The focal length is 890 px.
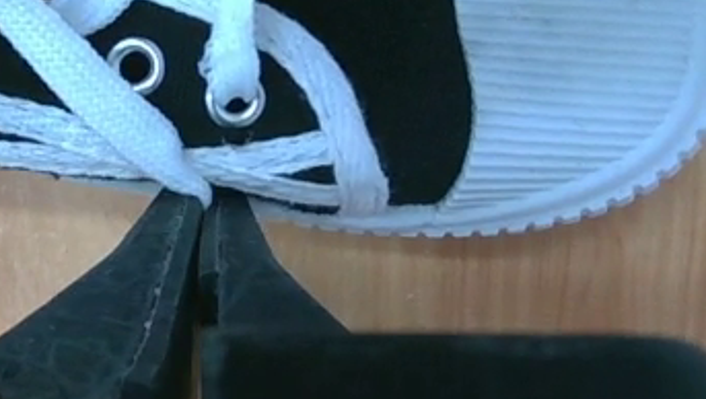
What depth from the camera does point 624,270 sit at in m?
0.186

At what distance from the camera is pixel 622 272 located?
0.186 meters

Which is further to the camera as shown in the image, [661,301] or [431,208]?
[661,301]

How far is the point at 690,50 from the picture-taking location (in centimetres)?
13.9

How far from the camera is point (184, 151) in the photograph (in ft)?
0.424

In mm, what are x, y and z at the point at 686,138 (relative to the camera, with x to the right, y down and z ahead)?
(51, -10, 144)

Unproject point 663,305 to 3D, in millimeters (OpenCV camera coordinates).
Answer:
(61, 20, 187)

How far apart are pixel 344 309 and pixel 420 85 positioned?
0.064 meters

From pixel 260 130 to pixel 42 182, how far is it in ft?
0.237

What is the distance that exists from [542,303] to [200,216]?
0.277 ft

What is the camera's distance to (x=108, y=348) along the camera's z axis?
81mm

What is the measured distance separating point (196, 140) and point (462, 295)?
3.04 inches

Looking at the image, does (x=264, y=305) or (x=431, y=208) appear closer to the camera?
(x=264, y=305)

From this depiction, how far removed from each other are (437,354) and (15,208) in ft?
0.537

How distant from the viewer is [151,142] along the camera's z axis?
125 millimetres

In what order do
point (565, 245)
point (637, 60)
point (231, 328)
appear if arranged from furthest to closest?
point (565, 245), point (637, 60), point (231, 328)

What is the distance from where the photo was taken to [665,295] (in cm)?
18.7

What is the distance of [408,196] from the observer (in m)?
0.143

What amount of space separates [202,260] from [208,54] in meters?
0.031

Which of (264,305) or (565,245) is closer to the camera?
(264,305)

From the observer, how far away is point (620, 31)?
13.8 centimetres

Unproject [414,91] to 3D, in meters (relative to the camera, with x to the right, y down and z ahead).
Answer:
(0.009, -0.017, 0.138)

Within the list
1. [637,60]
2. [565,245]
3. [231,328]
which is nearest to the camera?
[231,328]
